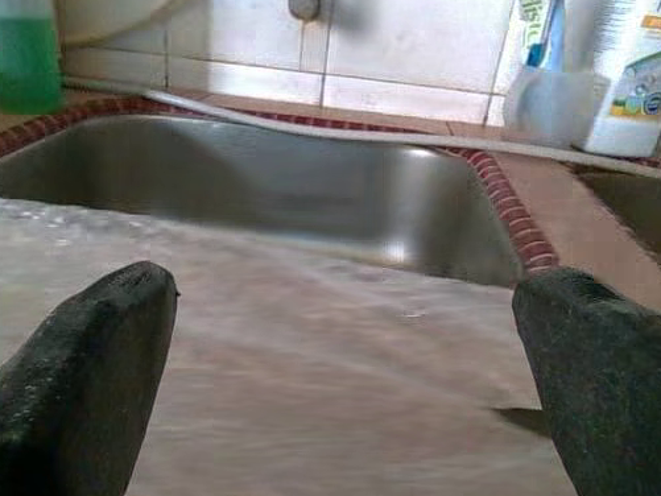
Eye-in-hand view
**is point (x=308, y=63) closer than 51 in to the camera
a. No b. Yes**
b

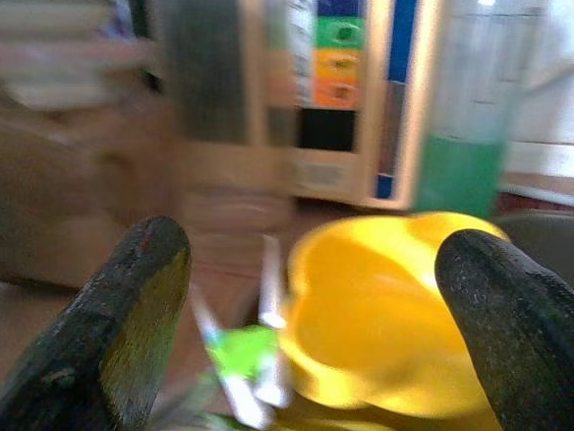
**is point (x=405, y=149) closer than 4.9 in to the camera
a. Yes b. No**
b

